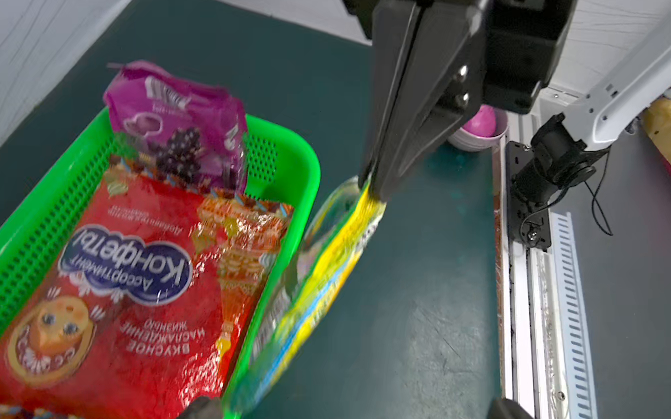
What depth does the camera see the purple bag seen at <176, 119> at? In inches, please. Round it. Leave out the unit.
15
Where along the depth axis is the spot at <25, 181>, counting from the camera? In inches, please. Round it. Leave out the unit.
18
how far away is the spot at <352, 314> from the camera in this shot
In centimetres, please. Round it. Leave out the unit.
43
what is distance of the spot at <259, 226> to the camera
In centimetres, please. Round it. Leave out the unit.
39
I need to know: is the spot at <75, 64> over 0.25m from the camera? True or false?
True.
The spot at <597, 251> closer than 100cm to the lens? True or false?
True.
